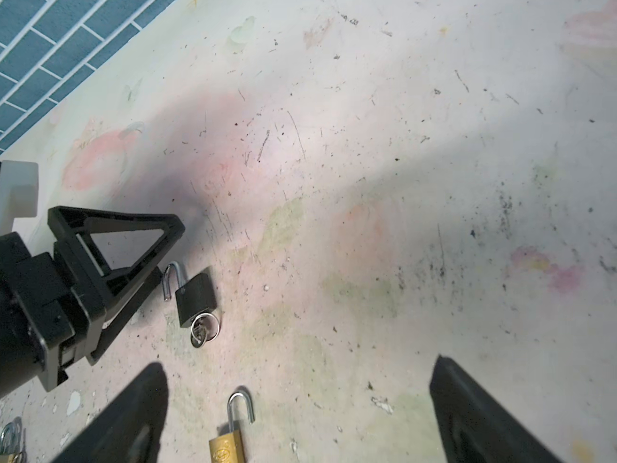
### If the photo were a map with north at the top, would the small brass padlock at (226, 447) be north of the black padlock at (194, 294)?
no

### To centre the black padlock at (194, 294) by trimming the frame, which side should I trim, left or right?
right

### If the two vertical halves of the frame changed places, would the black padlock at (194, 294) be found to the left of the centre line?
no

